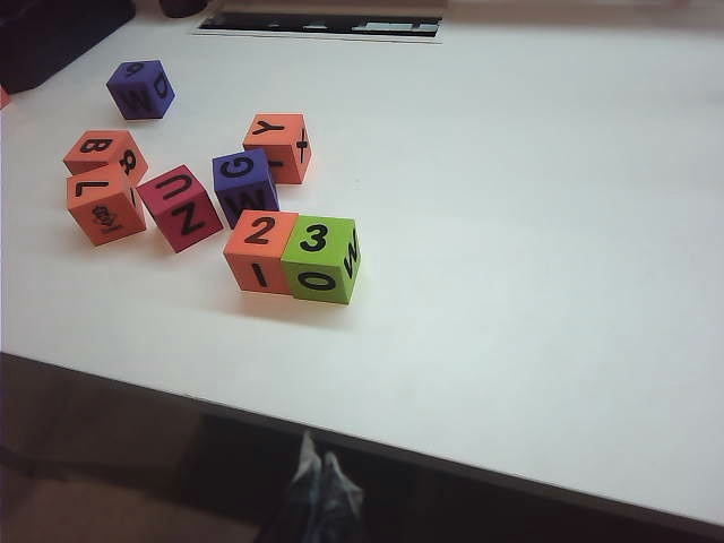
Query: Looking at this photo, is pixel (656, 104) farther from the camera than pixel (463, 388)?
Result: yes
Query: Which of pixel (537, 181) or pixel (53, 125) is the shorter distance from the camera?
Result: pixel (537, 181)
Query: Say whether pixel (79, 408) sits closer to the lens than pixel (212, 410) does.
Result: no
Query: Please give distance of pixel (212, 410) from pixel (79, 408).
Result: 1.053m
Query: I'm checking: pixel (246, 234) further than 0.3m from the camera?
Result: yes
